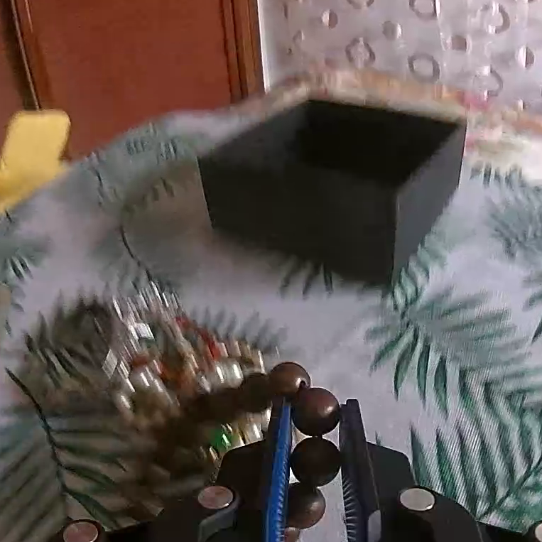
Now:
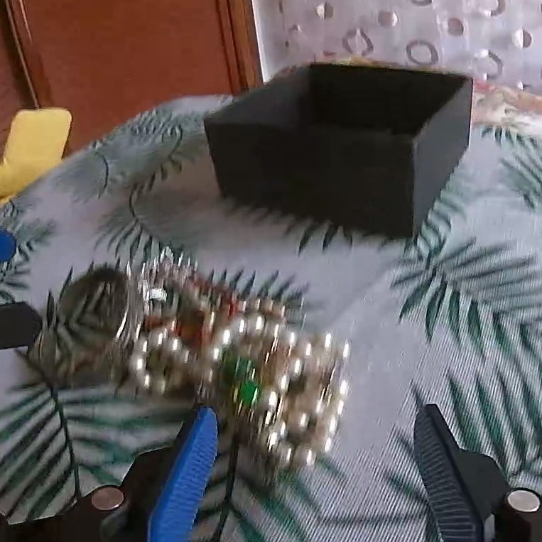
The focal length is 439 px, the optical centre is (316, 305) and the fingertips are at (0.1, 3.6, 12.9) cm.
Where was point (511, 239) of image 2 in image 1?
[487, 291]
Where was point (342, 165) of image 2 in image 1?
[326, 212]
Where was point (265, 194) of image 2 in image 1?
[252, 229]
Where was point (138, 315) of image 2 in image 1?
[124, 350]
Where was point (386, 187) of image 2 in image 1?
[369, 236]
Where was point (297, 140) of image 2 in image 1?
[286, 183]
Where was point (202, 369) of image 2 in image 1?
[181, 411]
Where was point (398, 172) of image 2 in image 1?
[381, 223]
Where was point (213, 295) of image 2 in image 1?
[195, 337]
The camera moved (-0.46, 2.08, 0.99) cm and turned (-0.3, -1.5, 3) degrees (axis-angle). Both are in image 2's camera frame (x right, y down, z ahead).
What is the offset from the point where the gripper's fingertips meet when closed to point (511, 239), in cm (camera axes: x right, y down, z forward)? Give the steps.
Match in image 1: (487, 291)
Lens distortion: too large to triangulate
Depth ≈ 21.3 cm
Right of the camera ≈ 10.3 cm
Down from the camera ≈ -3.5 cm
Offset = (right, down, depth) - fingertips = (10.3, -3.5, 21.3) - (0.1, 3.6, 12.9) = (10.2, -7.1, 8.4) cm
Would closing now pinch that exact spot? no
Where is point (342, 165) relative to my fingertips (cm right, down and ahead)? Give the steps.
Match in image 1: (326, 212)
Lens distortion: too large to triangulate
Depth ≈ 20.6 cm
Right of the camera ≈ 1.3 cm
Down from the camera ≈ -6.9 cm
Offset = (right, down, depth) - fingertips = (1.3, -6.9, 20.6) - (0.1, 3.6, 12.9) = (1.2, -10.5, 7.7) cm
Would closing now pinch that exact spot? no
